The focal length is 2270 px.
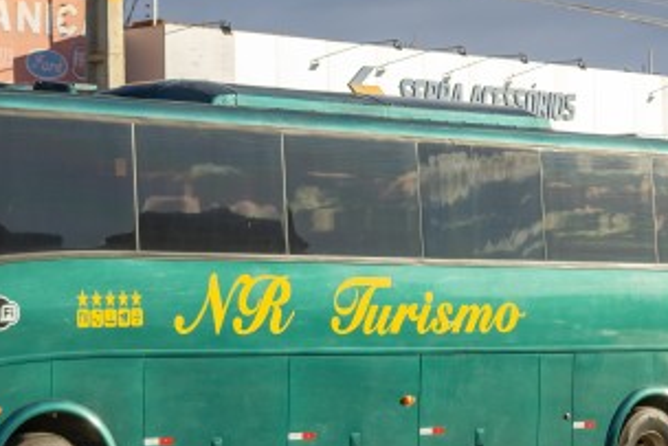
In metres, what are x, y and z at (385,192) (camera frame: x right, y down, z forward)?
(0.43, -0.25, 18.86)

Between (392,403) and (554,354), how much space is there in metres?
2.09

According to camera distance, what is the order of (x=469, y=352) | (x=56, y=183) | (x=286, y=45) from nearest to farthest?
1. (x=56, y=183)
2. (x=469, y=352)
3. (x=286, y=45)

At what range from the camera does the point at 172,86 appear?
1827cm

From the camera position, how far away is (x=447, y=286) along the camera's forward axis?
19.3 meters

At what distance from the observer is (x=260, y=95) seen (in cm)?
1834

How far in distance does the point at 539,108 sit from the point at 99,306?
33.6m

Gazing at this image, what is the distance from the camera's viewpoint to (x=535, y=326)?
20.1m

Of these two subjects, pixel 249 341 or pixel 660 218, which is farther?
pixel 660 218

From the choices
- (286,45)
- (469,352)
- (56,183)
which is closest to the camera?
(56,183)

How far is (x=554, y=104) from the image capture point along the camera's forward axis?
49.9 m

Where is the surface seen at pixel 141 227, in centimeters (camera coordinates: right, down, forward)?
(-143, 3, 1688)

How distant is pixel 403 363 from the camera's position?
62.3ft

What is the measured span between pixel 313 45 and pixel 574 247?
2401 cm

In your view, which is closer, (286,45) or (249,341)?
(249,341)

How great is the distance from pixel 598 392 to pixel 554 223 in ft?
5.40

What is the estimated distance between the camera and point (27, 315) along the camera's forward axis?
52.7ft

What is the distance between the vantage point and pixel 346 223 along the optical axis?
18445mm

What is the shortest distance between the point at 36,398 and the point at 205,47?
25.9m

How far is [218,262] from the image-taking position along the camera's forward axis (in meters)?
17.4

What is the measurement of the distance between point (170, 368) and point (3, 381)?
5.45 ft

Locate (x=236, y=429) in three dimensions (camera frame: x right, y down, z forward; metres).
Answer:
(-0.76, 1.60, 17.56)

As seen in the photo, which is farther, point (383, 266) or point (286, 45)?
point (286, 45)
